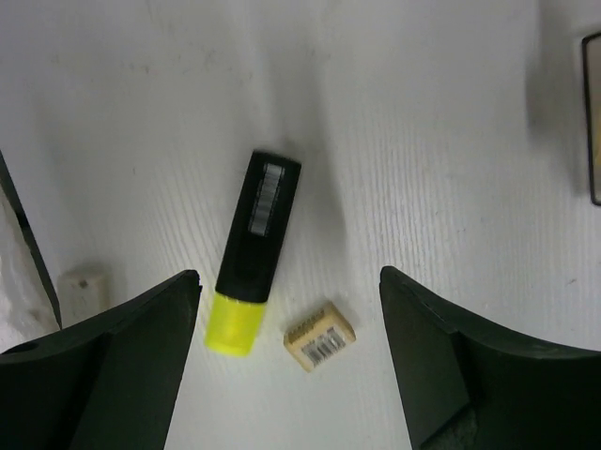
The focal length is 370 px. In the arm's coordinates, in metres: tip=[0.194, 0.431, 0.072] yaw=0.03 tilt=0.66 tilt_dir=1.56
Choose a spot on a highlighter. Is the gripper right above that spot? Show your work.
Highlighter: at (255, 239)
Spot straight below the gripper: (290, 247)
Error right in the picture ≈ -0.016 m
Error up in the picture ≈ 0.008 m
Picture right, in the arm's axes = (cos(yaw), sin(yaw)) = (cos(0.03), sin(0.03)) = (1.000, 0.030)
Picture up, in the arm's axes = (-sin(yaw), cos(yaw)) = (-0.030, 1.000)
Move = error right × picture right + error up × picture up = -0.016 × (1.000, 0.030) + 0.008 × (-0.030, 1.000) = (-0.016, 0.008) m
Target = tip + move = (0.194, 0.431) + (-0.016, 0.008) = (0.178, 0.439) m
Length of the move = √((-0.016)² + 0.008²) = 0.018 m
Lined up (within 0.02 m)? 0.018 < 0.02, so yes
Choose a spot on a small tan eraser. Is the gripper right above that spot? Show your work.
Small tan eraser: at (324, 333)
Spot straight below the gripper: (290, 247)
Error right in the picture ≈ 0.017 m
Error up in the picture ≈ -0.044 m
Picture right, in the arm's axes = (cos(yaw), sin(yaw)) = (cos(0.03), sin(0.03)) = (1.000, 0.030)
Picture up, in the arm's axes = (-sin(yaw), cos(yaw)) = (-0.030, 1.000)
Move = error right × picture right + error up × picture up = 0.017 × (1.000, 0.030) + (-0.044) × (-0.030, 1.000) = (0.018, -0.043) m
Target = tip + move = (0.194, 0.431) + (0.018, -0.043) = (0.212, 0.388) m
Length of the move = √(0.018² + (-0.043)²) = 0.047 m
Lined up (within 0.02 m)? 0.047 ≥ 0.02, so no
